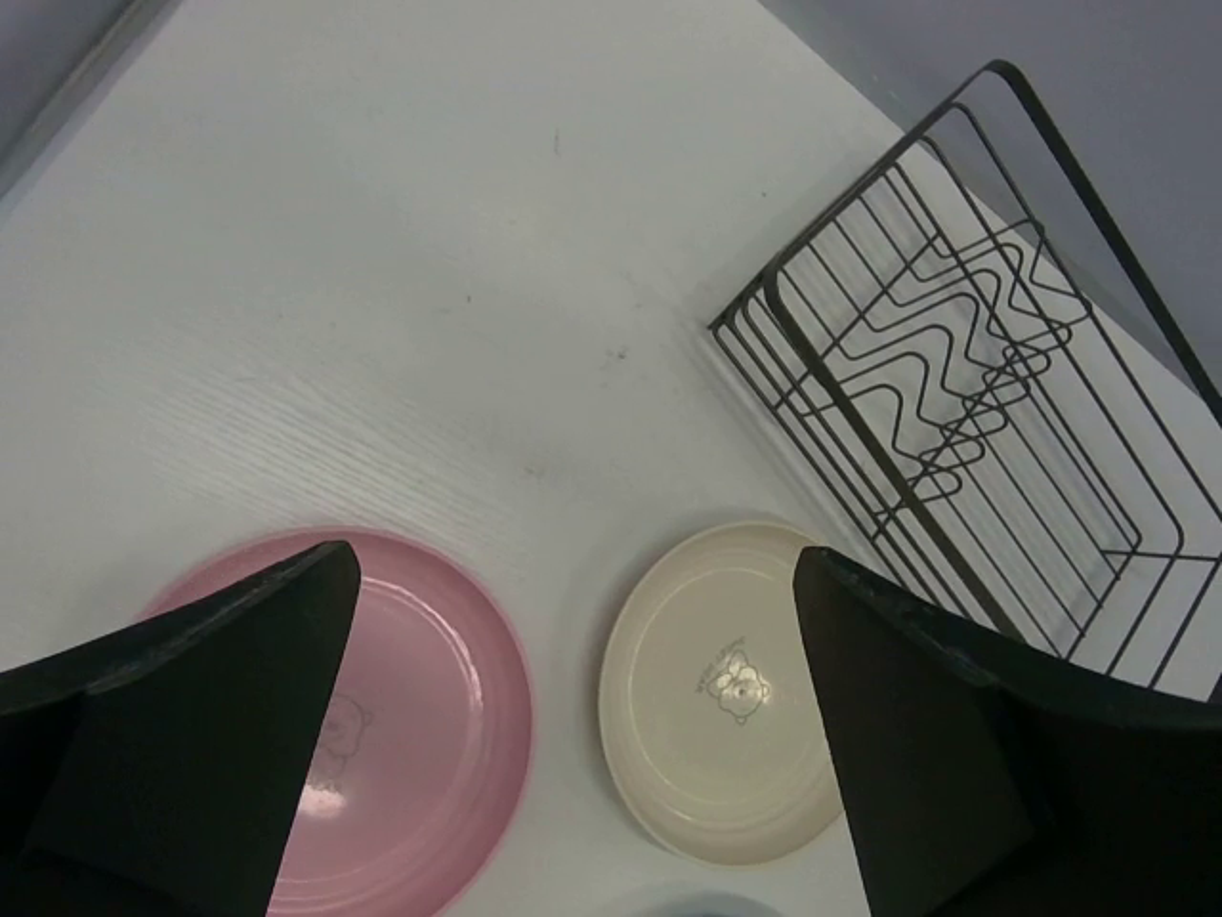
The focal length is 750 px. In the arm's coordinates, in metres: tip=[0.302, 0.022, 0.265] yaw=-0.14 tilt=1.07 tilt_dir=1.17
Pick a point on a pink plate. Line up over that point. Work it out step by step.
Pink plate: at (411, 726)
Going straight down, the gripper lands at: (383, 561)
Error right in the image ≈ 0.018 m
Error up in the image ≈ -0.083 m
Image right, in the arm's axes = (cos(yaw), sin(yaw)) = (cos(-0.14), sin(-0.14)) = (0.990, -0.140)
Image up, in the arm's axes = (-sin(yaw), cos(yaw)) = (0.140, 0.990)
Move = error right · image right + error up · image up = 0.018 · (0.990, -0.140) + (-0.083) · (0.140, 0.990) = (0.006, -0.085) m
Target = tip + move = (0.302, 0.022) + (0.006, -0.085) = (0.308, -0.063) m
Distance to move = √(0.006² + (-0.085)²) = 0.085 m
Lined up before the move (within 0.02 m)? 0.085 ≥ 0.02, so no
